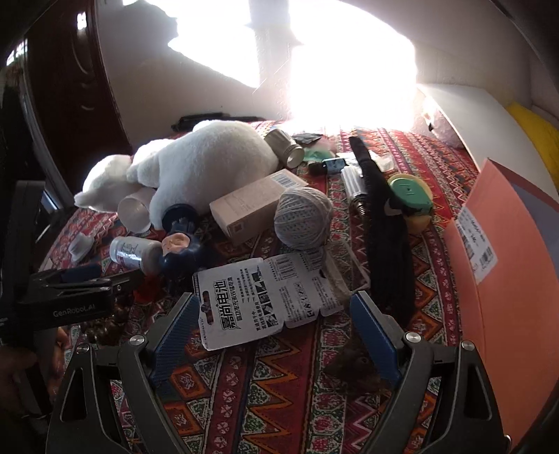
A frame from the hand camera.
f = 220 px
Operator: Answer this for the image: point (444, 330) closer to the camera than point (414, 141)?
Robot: Yes.
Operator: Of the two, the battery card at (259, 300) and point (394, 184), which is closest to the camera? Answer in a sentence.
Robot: Of the battery card at (259, 300) and point (394, 184), the shallower in depth is the battery card at (259, 300).
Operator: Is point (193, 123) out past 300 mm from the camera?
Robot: Yes.
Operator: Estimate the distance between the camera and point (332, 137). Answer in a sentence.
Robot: From the viewpoint of this photo, point (332, 137) is 429 mm away.
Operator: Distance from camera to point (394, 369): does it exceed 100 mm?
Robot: No.
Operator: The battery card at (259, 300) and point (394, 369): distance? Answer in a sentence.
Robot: In the real scene, the battery card at (259, 300) and point (394, 369) are separated by 143 mm, point to point.
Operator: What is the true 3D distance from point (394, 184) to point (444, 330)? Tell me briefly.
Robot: Between point (394, 184) and point (444, 330), the distance is 187 mm.
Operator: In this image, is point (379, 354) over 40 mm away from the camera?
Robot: Yes.
